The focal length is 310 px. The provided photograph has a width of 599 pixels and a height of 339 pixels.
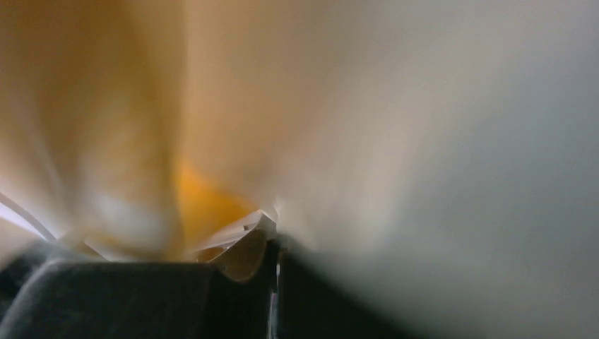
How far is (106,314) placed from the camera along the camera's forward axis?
1.18 inches

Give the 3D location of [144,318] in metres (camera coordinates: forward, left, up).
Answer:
(0.030, 0.015, -0.014)

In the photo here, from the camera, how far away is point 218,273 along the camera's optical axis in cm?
3.9

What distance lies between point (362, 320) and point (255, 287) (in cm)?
2.4

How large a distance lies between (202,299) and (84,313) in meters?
0.011

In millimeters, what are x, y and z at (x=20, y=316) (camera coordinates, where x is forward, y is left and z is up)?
(30, 28, -14)

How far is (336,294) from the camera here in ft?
0.108

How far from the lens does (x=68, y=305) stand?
0.030 meters

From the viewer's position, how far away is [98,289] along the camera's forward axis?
31mm

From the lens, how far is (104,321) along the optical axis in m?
0.030

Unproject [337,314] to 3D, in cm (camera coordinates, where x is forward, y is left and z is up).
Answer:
(3.0, -0.4, -1.4)

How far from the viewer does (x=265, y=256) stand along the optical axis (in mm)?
81

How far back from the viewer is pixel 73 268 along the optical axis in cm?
3.3

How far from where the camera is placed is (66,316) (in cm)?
3.0

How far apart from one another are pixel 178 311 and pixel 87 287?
0.034 ft
